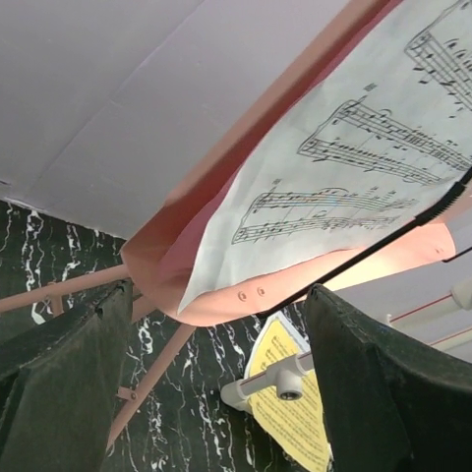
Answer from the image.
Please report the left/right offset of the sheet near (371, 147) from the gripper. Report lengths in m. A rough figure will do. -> 0.06 right
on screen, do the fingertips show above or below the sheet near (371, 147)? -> below
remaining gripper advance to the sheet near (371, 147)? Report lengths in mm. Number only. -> 44
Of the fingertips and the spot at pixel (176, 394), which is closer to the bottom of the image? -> the spot at pixel (176, 394)
